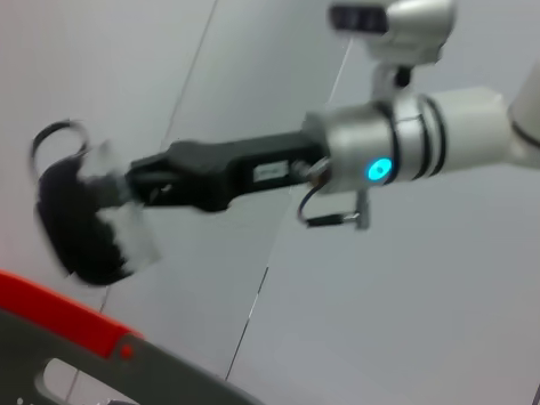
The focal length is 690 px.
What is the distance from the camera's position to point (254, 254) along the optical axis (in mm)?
954

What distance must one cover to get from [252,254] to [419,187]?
0.240 meters

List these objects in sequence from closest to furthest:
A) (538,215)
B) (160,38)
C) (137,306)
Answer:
(160,38), (137,306), (538,215)

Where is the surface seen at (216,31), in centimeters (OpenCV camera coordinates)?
(-5.3, -17.0, 68.4)

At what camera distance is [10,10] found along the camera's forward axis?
1.505 feet

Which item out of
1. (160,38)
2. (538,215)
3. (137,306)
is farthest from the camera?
(538,215)

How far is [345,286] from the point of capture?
0.955m

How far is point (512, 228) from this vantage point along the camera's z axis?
35.08 inches

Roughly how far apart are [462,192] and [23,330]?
1.998ft

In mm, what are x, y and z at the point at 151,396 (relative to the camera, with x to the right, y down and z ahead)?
(-76, 123, 446)

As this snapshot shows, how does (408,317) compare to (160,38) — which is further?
(408,317)

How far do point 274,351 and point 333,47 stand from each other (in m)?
0.432

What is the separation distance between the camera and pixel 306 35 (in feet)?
2.854

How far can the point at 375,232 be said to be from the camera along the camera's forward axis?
3.097 ft

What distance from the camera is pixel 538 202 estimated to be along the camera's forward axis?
0.882 metres

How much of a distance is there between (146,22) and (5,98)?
15.6cm

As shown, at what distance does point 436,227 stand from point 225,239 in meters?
0.279

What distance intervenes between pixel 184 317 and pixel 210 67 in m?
0.308

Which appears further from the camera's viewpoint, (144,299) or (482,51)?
(482,51)

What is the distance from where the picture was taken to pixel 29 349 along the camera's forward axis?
1.568 ft

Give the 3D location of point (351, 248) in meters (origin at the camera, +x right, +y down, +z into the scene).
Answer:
(0.110, 0.062, 0.953)

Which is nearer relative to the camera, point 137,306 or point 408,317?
point 137,306

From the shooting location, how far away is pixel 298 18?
2.739ft
